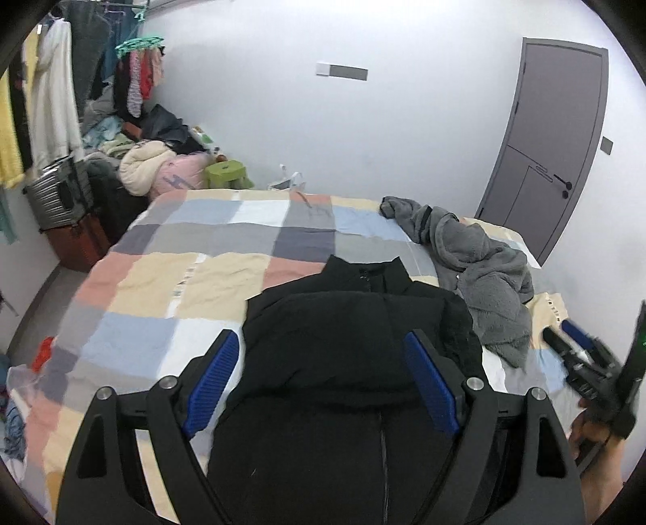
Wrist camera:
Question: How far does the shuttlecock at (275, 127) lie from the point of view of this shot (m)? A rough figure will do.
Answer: I don't see a shuttlecock.

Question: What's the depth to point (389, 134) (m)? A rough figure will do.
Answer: From where the picture was taken, point (389, 134) is about 1.53 m away.

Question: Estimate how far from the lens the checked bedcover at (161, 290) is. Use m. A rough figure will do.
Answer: The camera sees the checked bedcover at (161, 290) at a depth of 0.53 m.

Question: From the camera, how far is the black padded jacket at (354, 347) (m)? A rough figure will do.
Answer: The black padded jacket at (354, 347) sits 0.38 m from the camera.

